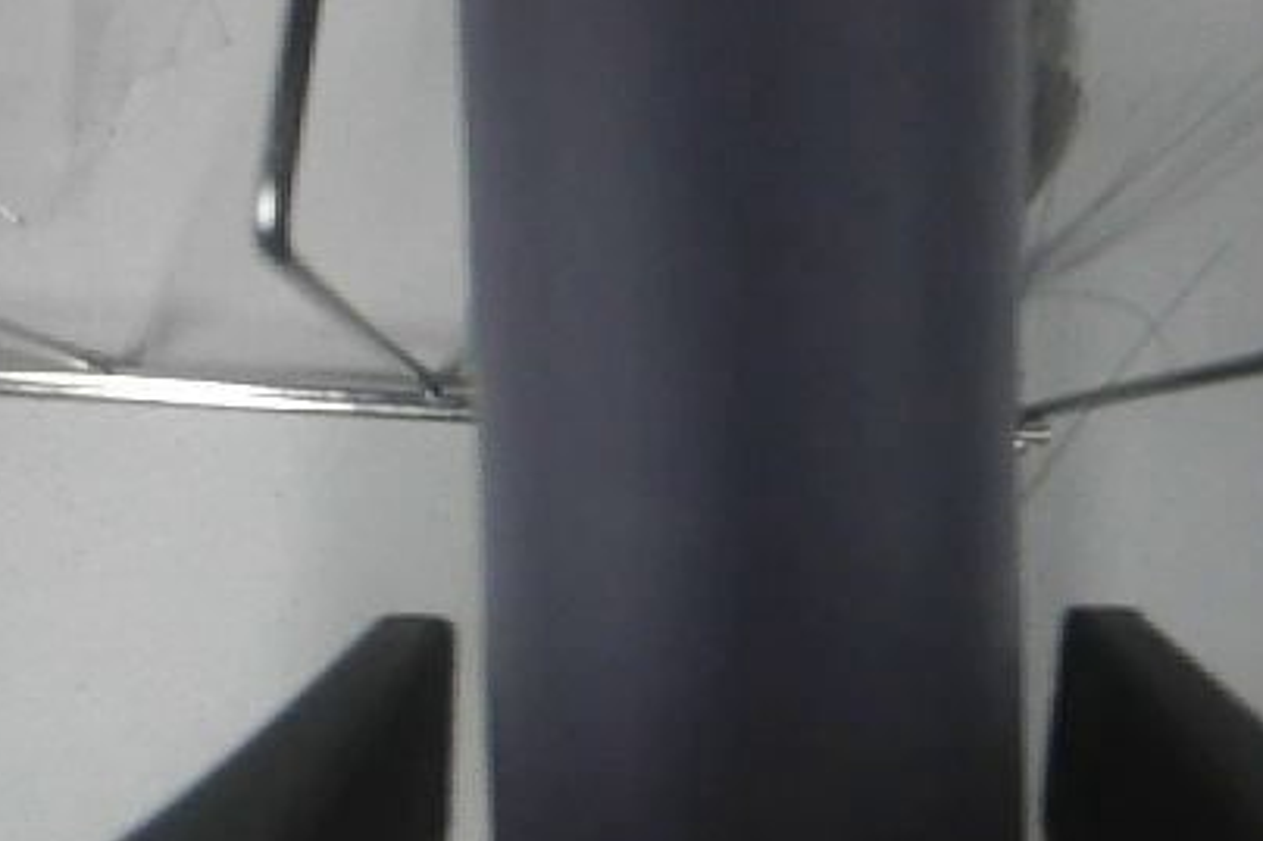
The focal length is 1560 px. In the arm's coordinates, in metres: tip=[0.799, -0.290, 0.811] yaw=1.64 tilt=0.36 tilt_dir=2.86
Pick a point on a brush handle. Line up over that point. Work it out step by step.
Brush handle: at (736, 407)
Going straight down, the gripper lands at: (753, 724)
Offset right in the image ≈ -0.004 m
Offset up in the image ≈ 0.026 m
Image right, in the arm's axes = (cos(yaw), sin(yaw)) = (cos(1.64), sin(1.64)) = (-0.069, 0.998)
Image up, in the arm's axes = (-sin(yaw), cos(yaw)) = (-0.998, -0.069)
Move = offset right × image right + offset up × image up = -0.004 × (-0.069, 0.998) + 0.026 × (-0.998, -0.069) = (-0.026, -0.006) m
Goal = tip + move = (0.799, -0.290) + (-0.026, -0.006) = (0.773, -0.296) m
Length of the move = √((-0.026)² + (-0.006)²) = 0.027 m
Lined up already (within 0.02 m)? 0.027 ≥ 0.02, so no
